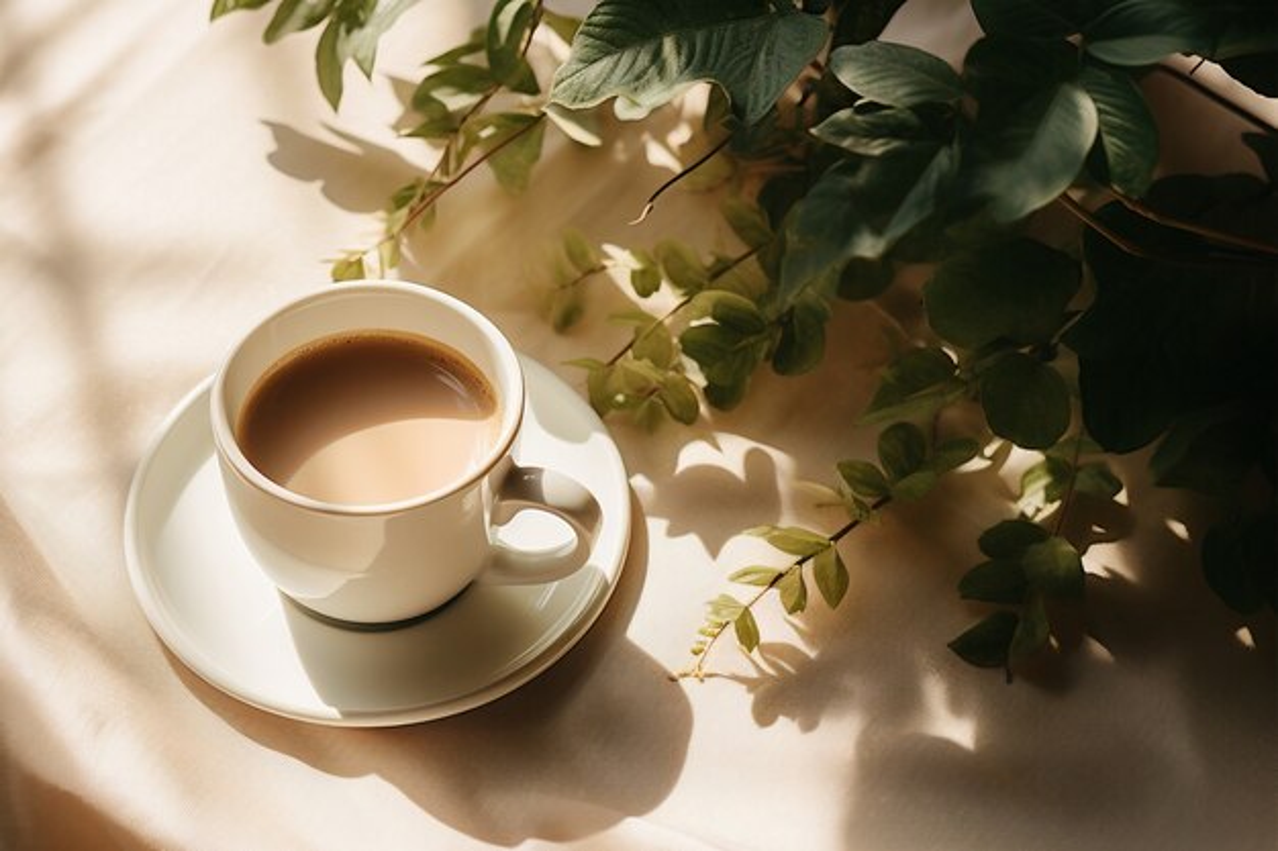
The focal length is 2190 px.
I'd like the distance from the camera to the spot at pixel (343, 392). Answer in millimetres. about 660 millimetres
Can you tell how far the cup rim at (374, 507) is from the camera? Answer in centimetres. about 59.6 centimetres
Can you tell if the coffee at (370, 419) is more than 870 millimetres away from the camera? no
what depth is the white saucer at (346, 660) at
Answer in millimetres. about 632 millimetres
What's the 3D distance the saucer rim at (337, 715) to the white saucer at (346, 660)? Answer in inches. about 0.8 inches
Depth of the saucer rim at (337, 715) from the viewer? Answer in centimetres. about 61.9 centimetres
